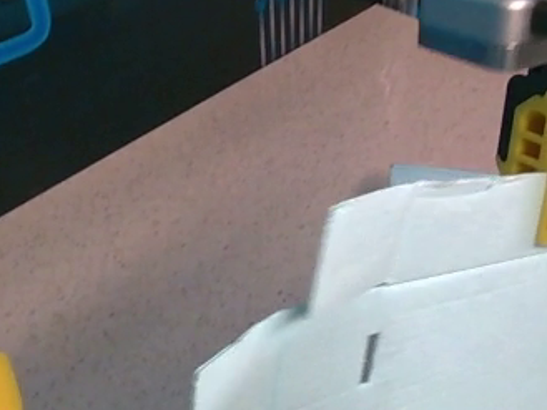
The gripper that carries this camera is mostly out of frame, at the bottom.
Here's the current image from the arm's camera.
How big is the sideways gap from the hand to the box at (x=461, y=356), and which way? Give it in cm. 5.0 centimeters right
what's the forward distance to the box at (x=461, y=356) from the fingertips along the gripper's axis
Give it in cm. about 12.6 centimeters
